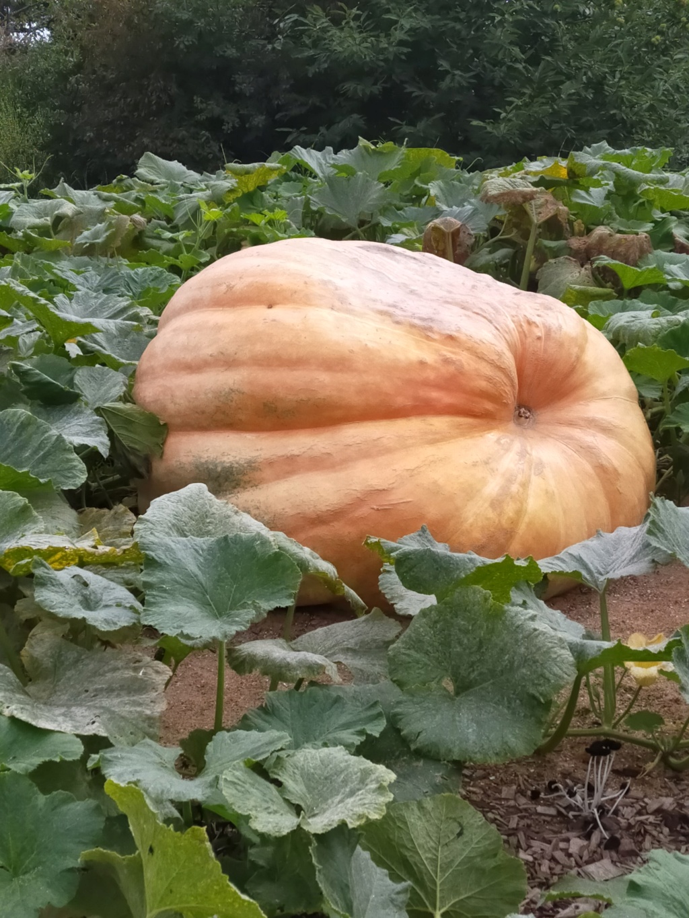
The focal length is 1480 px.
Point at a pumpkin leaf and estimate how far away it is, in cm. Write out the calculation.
Location: (229, 522)
Edges: (151, 502), (365, 605)
Size in pixels = √((365 − 151)² + (605 − 502)²) = 237 px
Physical size ≈ 37.7 cm
Distance = focal length × physical size ÷ size in pixels = 1480 × 37.7 ÷ 237 = 235.4 cm
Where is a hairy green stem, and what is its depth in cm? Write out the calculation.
Location: (607, 668)
Edges: (603, 586), (609, 726)
Size in pixels = √((609 − 603)² + (726 − 586)²) = 140 px
Physical size ≈ 22.5 cm
Distance = focal length × physical size ÷ size in pixels = 1480 × 22.5 ÷ 140 = 237.9 cm
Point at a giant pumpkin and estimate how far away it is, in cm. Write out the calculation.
Location: (392, 404)
Edges: (142, 356), (653, 455)
Size in pixels = √((653 − 142)² + (455 − 356)²) = 521 px
Physical size ≈ 108.1 cm
Distance = focal length × physical size ÷ size in pixels = 1480 × 108.1 ÷ 521 = 307.1 cm
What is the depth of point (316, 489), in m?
2.966
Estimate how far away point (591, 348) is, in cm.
332.1
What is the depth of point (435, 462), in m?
2.977
